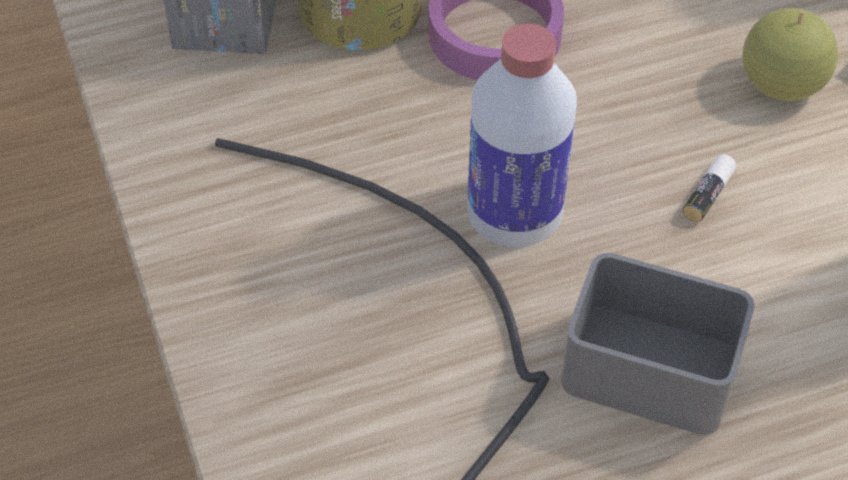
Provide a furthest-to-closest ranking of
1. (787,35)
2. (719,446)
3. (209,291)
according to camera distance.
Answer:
(787,35)
(209,291)
(719,446)

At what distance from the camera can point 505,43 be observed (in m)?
0.823

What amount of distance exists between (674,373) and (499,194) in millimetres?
157

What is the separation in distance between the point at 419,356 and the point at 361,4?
0.255 metres

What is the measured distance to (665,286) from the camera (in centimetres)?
85.3

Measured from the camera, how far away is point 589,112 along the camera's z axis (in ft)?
3.249

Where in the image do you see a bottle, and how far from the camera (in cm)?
(520, 141), 84.3 cm

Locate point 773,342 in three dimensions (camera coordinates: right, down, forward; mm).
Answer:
(206, 61, 877)

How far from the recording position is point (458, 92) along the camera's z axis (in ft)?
3.284

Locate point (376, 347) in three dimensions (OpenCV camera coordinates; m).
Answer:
(-0.028, 0.063, 0.873)

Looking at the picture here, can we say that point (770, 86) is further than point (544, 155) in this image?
Yes

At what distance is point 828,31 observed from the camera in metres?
0.966

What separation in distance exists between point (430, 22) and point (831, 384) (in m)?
0.362

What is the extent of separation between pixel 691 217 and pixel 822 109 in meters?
0.138

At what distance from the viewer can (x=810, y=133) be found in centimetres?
98.0

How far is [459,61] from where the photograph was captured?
1.002 metres

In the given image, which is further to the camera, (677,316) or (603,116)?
(603,116)

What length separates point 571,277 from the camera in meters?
0.906
